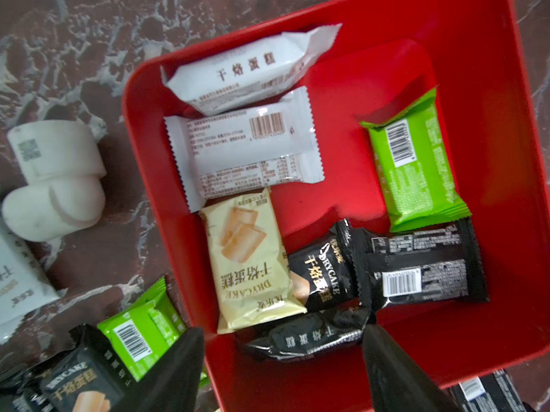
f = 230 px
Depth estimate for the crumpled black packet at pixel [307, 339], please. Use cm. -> Looks like 14 cm.
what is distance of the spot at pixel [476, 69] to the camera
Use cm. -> Roughly 12 cm.
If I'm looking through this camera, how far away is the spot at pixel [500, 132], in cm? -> Roughly 12 cm from the viewpoint.
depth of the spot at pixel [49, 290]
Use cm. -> The spot at pixel [49, 290] sits about 16 cm away.
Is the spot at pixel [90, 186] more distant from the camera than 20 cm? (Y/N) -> N
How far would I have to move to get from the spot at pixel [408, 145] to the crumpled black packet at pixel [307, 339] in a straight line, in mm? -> Best guess: 130 mm.
